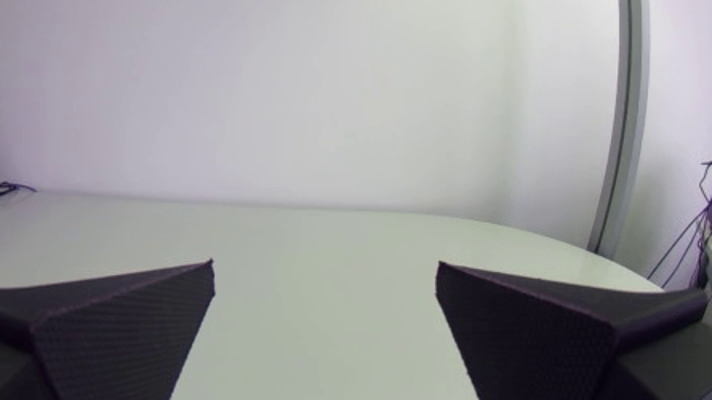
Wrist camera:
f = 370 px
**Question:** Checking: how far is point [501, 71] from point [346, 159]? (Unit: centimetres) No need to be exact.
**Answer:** 40 centimetres

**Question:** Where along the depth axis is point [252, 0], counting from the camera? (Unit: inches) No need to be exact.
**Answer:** 26 inches

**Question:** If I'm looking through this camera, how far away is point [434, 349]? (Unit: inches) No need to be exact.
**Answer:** 15 inches

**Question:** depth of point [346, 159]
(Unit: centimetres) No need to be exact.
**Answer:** 78 centimetres

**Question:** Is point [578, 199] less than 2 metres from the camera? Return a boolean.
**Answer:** True

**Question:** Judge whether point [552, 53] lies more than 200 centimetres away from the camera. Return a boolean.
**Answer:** False

